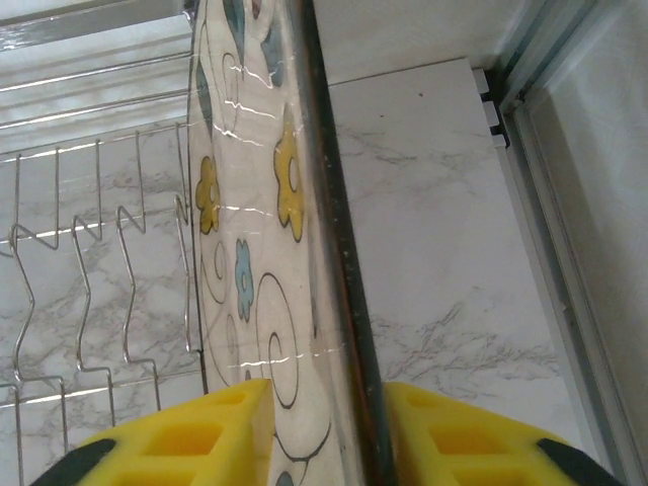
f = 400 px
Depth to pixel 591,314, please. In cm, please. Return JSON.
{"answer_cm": 28.2}
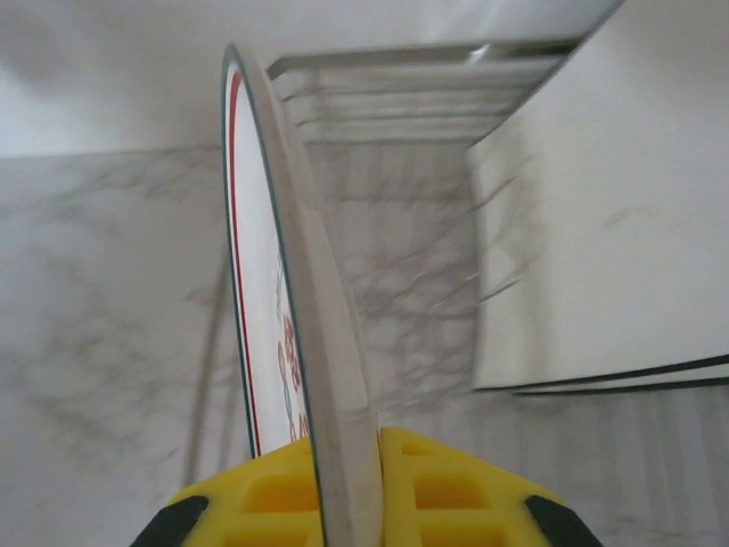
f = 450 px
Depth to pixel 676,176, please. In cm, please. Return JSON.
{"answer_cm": 22.0}
